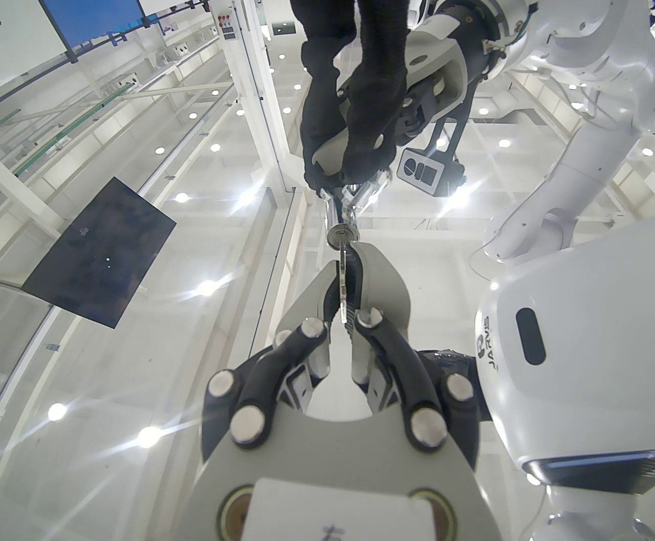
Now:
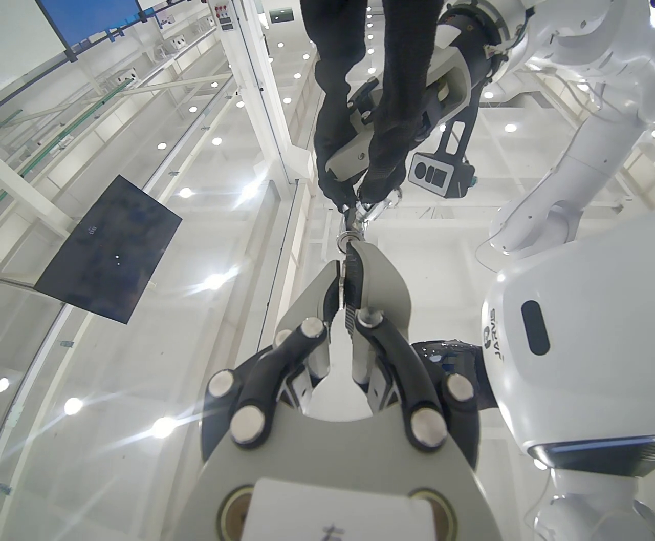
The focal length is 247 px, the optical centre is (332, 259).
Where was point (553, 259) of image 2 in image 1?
[548, 266]
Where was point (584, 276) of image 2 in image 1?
[580, 283]
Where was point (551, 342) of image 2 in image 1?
[547, 352]
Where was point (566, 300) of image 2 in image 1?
[561, 307]
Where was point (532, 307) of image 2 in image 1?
[527, 315]
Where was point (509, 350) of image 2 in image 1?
[504, 359]
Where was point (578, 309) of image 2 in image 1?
[574, 316]
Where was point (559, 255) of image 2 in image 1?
[554, 262]
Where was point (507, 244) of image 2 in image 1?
[501, 252]
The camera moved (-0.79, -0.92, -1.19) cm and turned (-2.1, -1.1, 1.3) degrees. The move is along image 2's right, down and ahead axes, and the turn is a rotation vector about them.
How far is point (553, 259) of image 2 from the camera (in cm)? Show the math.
In image 1: (548, 266)
Lens distortion: too large to triangulate
Depth ≈ 31.5 cm
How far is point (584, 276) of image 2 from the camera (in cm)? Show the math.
In image 1: (580, 283)
Lens distortion: too large to triangulate
Depth ≈ 27.2 cm
